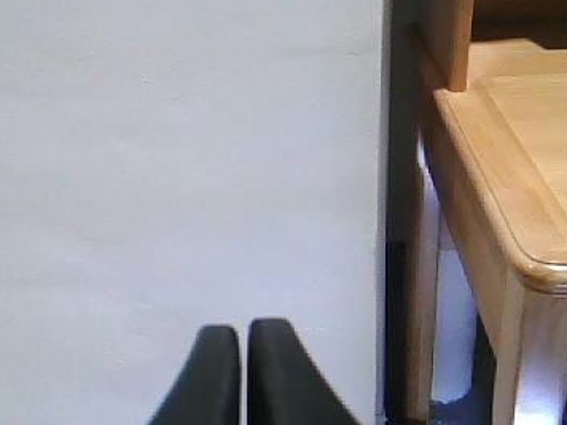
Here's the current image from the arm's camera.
(1) Which lies at the greater depth: the spot at (171, 24) or the spot at (67, 352)?
Solution: the spot at (67, 352)
(2) Work out how far the spot at (67, 352) is from the spot at (105, 102). (Unit: cm)
Solution: 32 cm
(3) How far is the spot at (26, 241) from where the picture was taken? (Unit: cm)
Solution: 85 cm
(4) Please tell me the depth of the spot at (64, 274) as seen from the camera. (Unit: cm)
Solution: 87 cm
(5) Which has the lower depth value, the spot at (102, 171) or the spot at (204, 413)?
Solution: the spot at (204, 413)
(6) What depth would a depth sensor at the camera report for the spot at (105, 102)? (Unit: cm)
Solution: 77 cm
